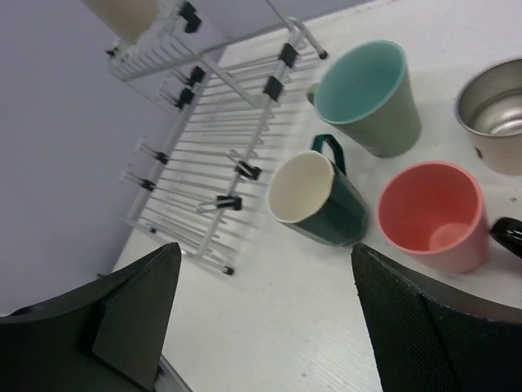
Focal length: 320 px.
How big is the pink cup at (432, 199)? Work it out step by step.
Physical size: about 8.7 cm
Opposite edges: (432, 162), (432, 267)
Apparent size = 267 - 162 = 105 px
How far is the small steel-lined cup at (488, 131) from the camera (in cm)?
30.0
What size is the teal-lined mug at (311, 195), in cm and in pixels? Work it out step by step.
Physical size: about 11.0 cm
Opposite edges: (295, 156), (333, 245)
Apparent size = sqrt((333 - 295)^2 + (245 - 156)^2) = 97 px
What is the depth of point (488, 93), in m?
0.30
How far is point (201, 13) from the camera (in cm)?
86.0
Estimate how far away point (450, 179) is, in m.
0.26
